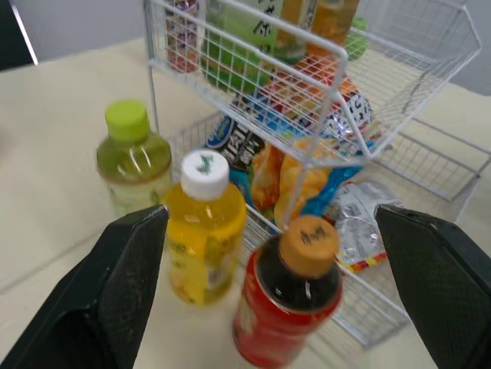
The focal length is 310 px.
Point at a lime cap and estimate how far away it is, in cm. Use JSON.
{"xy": [126, 118], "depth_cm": 21.1}
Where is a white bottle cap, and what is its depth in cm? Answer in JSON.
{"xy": [203, 168], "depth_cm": 18.6}
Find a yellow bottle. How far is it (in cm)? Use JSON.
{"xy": [207, 207], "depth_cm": 19.7}
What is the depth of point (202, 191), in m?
0.18
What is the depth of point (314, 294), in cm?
17.4
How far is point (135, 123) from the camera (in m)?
0.21
